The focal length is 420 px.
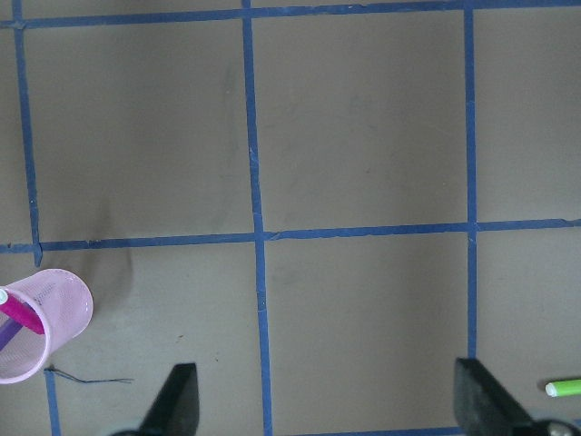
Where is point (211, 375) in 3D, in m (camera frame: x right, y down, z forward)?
(-0.097, 0.184, 0.481)

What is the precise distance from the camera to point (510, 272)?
0.48 meters

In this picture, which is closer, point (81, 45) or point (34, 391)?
point (81, 45)

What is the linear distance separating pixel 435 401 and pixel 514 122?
0.33m

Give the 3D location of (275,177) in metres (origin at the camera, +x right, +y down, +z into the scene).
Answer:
(-0.023, -0.042, 0.463)

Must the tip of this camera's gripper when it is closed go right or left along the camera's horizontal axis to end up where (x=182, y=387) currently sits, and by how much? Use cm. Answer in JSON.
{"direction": "left", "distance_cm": 4.5}

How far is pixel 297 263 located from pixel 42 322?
0.826ft

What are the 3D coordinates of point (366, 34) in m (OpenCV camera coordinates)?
(0.075, -0.195, 0.450)

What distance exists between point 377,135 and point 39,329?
39.7 cm

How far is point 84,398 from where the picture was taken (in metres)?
0.48

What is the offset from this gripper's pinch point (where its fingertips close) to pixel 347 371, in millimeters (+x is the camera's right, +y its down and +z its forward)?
(48, 121, 324)

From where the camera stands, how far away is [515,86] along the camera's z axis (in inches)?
18.05

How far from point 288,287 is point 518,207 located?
0.27 m

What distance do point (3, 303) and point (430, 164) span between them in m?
0.43

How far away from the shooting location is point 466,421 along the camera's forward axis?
0.445 ft

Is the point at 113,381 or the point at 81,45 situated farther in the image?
the point at 113,381

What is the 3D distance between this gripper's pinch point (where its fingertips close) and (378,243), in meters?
0.32

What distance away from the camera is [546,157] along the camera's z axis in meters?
0.47

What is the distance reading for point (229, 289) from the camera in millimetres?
473

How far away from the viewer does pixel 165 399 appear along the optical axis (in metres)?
0.12

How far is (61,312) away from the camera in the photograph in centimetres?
40.7

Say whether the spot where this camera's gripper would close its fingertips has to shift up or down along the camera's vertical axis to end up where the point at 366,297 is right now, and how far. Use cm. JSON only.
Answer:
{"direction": "down", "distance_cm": 3.3}

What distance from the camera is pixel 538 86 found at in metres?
0.46

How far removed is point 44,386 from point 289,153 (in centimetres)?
38.6
